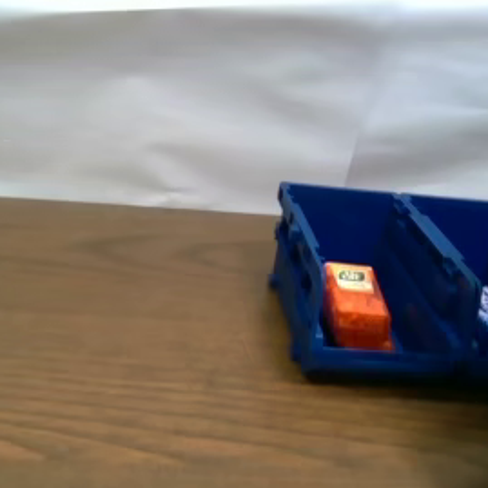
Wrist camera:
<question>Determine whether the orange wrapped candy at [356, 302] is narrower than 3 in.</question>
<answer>yes</answer>
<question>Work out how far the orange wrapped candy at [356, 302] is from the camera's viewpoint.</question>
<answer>I'd say 15.7 in.</answer>
